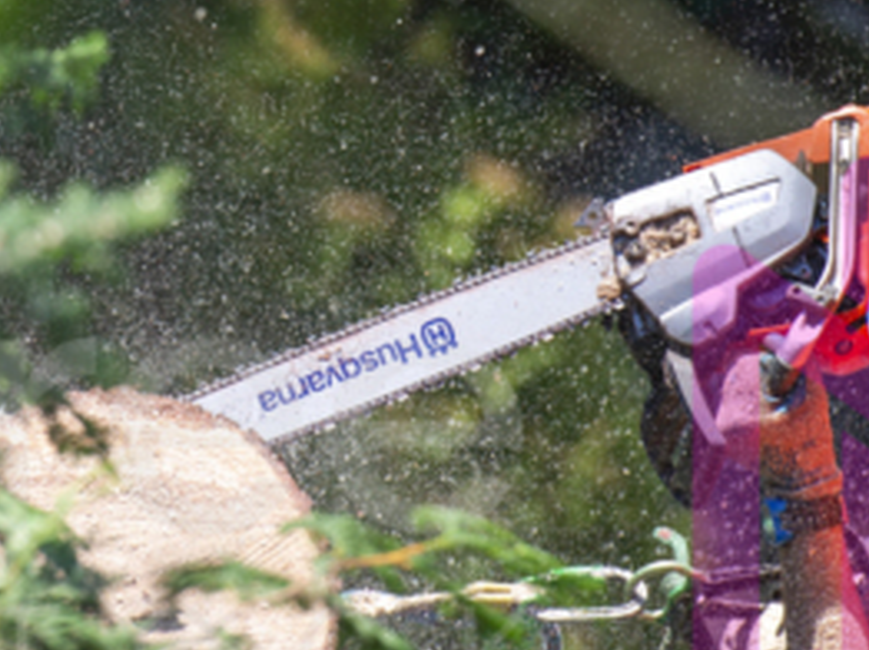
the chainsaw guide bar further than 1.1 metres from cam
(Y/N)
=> Y
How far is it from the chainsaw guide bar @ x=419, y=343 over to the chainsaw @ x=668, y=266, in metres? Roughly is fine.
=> Looks like 0.4 metres.
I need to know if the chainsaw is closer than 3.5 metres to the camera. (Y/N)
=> Y
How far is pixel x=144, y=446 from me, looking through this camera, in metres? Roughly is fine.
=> Approximately 1.8 metres.
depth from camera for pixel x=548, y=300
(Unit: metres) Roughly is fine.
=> Approximately 1.8 metres.
